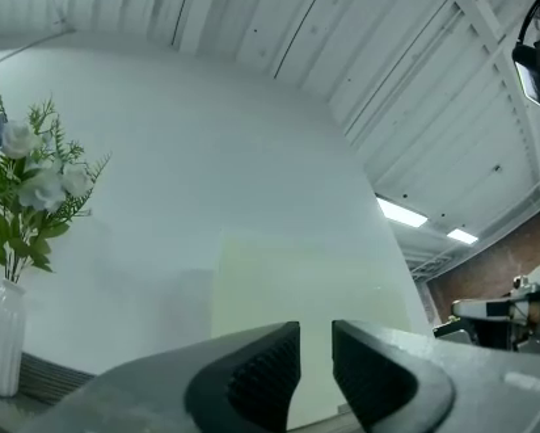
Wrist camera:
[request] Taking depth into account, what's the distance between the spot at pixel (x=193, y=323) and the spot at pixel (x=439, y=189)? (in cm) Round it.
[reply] 299 cm
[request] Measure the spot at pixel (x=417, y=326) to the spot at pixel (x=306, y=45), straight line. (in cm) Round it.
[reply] 160 cm
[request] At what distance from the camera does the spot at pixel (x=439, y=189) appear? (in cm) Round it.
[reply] 203 cm
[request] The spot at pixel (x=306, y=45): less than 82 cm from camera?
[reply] No
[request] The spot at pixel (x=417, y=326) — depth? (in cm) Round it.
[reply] 38 cm
